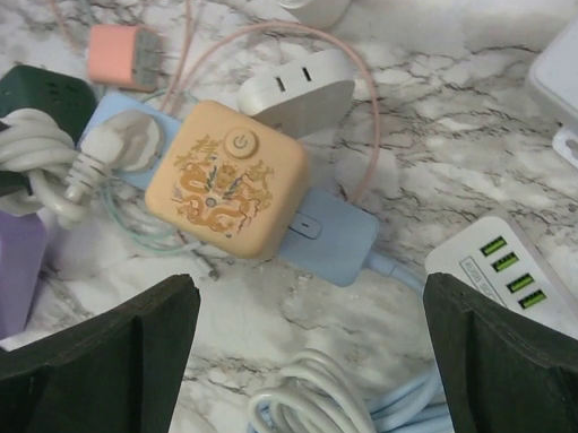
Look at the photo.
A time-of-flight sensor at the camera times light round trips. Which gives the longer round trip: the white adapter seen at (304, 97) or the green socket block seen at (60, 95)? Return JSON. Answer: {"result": "the green socket block"}
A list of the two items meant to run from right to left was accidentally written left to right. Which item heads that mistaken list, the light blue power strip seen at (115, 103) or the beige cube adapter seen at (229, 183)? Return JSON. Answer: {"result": "the light blue power strip"}
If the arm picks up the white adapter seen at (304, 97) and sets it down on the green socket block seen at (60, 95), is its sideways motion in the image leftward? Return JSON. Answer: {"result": "yes"}
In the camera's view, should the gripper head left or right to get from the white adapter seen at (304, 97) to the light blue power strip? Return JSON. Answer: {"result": "left"}
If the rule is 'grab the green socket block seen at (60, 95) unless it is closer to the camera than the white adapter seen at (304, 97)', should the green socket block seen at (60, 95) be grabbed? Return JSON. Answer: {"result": "yes"}
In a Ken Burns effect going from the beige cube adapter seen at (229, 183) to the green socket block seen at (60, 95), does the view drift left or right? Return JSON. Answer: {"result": "left"}
